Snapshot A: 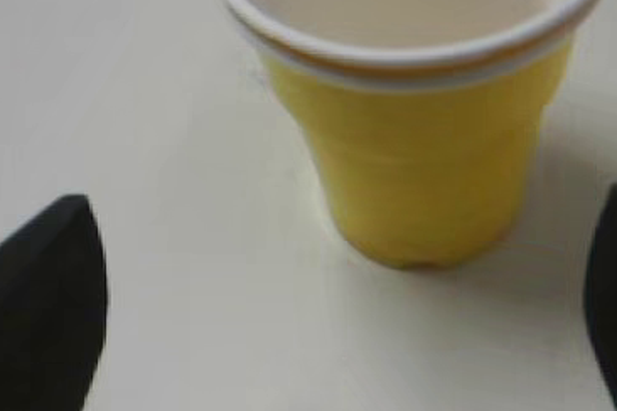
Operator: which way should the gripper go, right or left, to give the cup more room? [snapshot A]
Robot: left
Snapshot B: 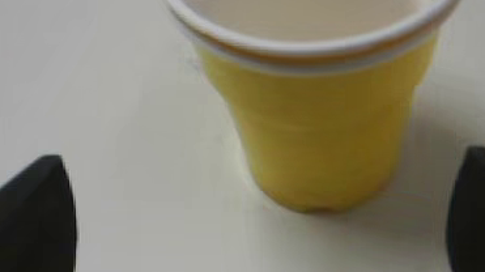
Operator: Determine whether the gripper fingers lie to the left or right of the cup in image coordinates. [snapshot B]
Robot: left
